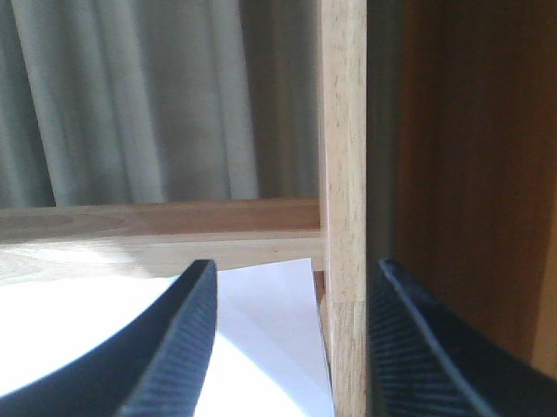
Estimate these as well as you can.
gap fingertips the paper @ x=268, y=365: 18.0 centimetres
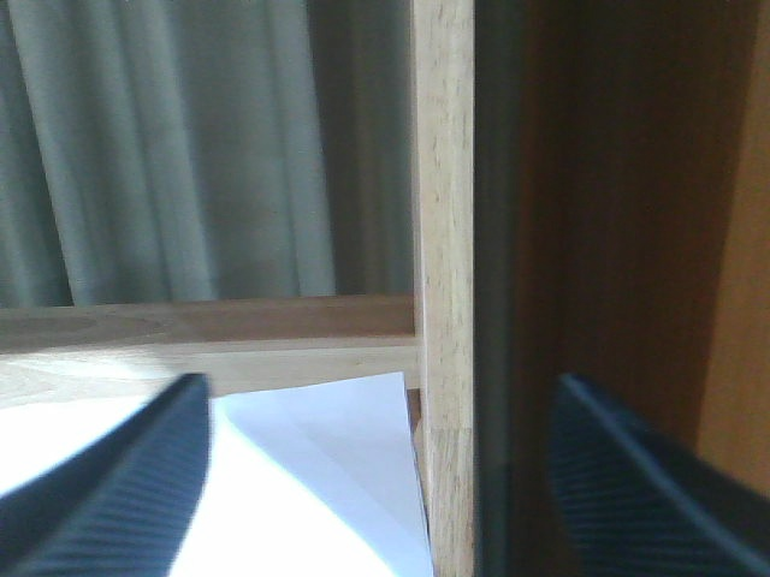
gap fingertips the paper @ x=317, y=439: 22.6 centimetres
